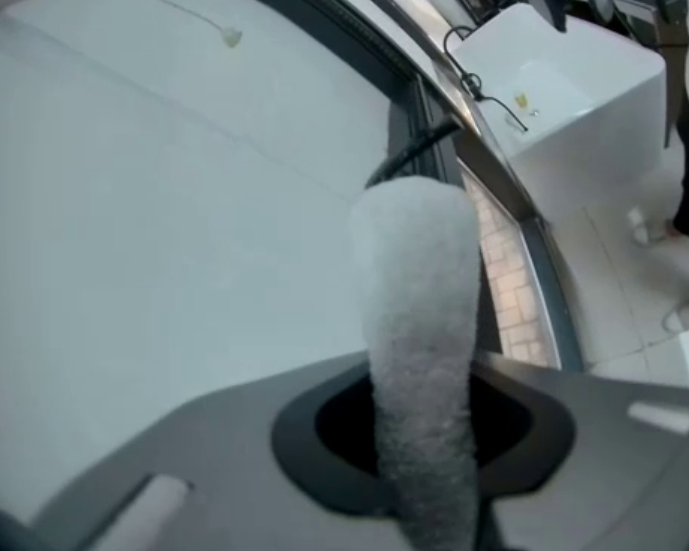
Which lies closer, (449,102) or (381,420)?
(381,420)

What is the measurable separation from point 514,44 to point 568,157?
1.20 metres

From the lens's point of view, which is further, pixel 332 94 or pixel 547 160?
pixel 547 160

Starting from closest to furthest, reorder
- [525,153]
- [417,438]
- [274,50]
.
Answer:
1. [417,438]
2. [274,50]
3. [525,153]

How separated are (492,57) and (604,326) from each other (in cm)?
175.1

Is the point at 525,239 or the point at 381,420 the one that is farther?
the point at 525,239

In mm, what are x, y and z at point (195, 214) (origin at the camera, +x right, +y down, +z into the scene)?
(-112, -40, 156)

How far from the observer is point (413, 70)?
1.207 ft

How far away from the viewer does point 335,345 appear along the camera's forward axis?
0.19 meters

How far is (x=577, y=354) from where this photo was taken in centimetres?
49.8

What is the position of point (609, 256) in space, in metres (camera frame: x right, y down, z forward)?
(0.983, -0.027, 0.488)

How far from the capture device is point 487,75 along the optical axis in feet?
3.12

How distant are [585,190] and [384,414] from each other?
108.5 centimetres

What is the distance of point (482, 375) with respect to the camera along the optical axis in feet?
0.24

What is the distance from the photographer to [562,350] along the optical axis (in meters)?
0.52

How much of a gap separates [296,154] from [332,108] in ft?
0.46

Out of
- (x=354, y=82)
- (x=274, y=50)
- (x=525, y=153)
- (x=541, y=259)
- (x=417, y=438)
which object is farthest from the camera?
(x=541, y=259)

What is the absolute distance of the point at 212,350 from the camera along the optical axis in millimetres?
140

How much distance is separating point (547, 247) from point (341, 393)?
1.07 metres

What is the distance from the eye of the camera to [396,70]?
14.59 inches

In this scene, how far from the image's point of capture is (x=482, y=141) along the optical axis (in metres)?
0.51

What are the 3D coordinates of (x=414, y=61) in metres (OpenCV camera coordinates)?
(0.130, -0.479, 0.354)

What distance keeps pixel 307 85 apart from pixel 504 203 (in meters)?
0.82
